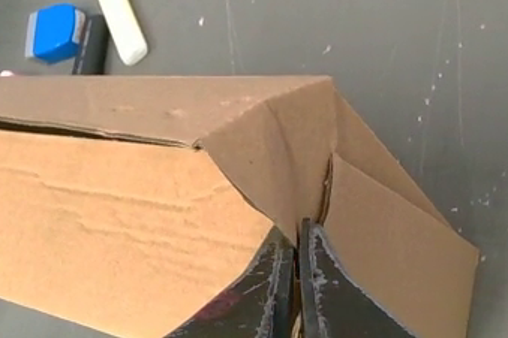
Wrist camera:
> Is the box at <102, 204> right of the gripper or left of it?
left
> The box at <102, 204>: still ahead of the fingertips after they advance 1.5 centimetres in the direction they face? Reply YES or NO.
YES
